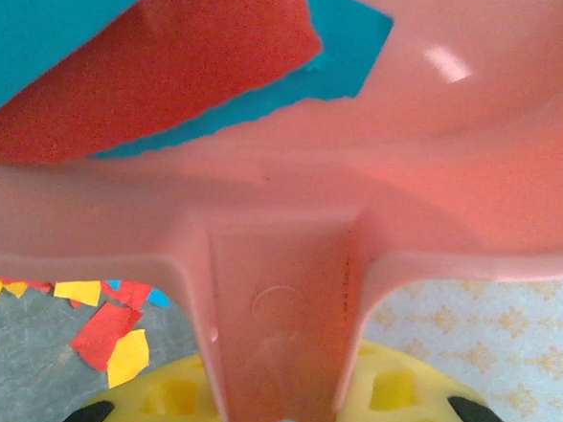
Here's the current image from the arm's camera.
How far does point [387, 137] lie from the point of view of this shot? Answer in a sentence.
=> The depth of point [387, 137] is 73 millimetres.
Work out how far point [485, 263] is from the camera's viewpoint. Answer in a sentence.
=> Point [485, 263] has a depth from the camera of 49 millimetres.
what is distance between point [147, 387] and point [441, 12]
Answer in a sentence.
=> Point [441, 12] lies at a distance from point [147, 387] of about 84 millimetres.
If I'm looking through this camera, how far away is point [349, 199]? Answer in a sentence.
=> Relative to the camera, point [349, 199] sits at a depth of 62 millimetres.
